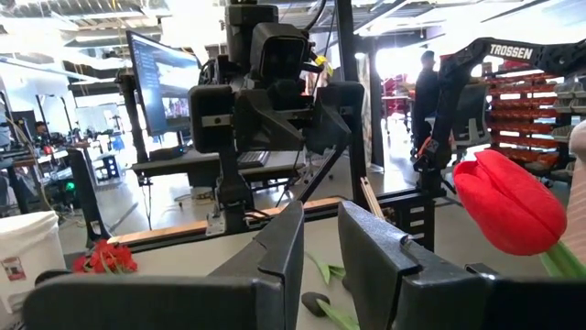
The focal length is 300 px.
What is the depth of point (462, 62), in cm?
72.0
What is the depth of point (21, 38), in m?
4.060
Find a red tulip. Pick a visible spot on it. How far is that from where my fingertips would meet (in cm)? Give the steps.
Where the fingertips would meet: at (322, 220), depth ≈ 11.0 cm
Red tulip: at (510, 202), depth ≈ 11.9 cm
Forward = object depth - fingertip depth = 11.9 - 11.0 = 0.9 cm
Right of the fingertips ≈ 7.7 cm
Down from the fingertips ≈ -0.5 cm
Straight-line distance = √(forward² + right² + down²) = √(0.9² + 7.7² + (-0.5)²) = 7.8 cm
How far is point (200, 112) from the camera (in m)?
0.273
